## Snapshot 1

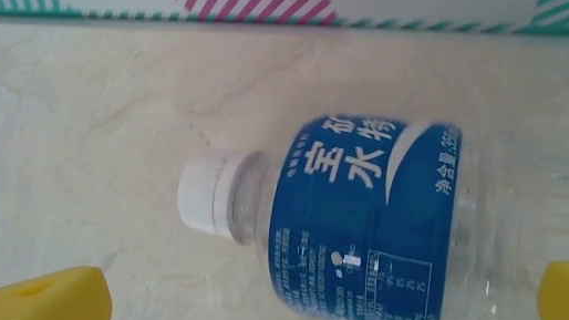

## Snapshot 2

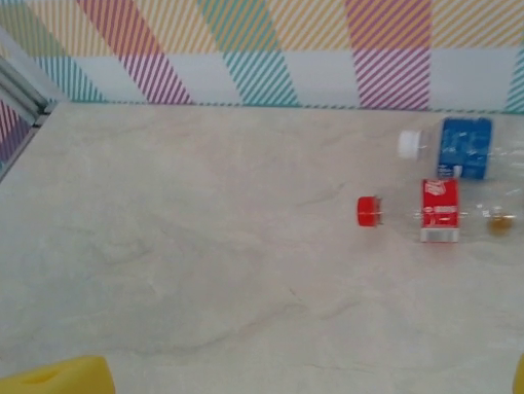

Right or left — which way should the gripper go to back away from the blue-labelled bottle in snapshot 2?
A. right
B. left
B
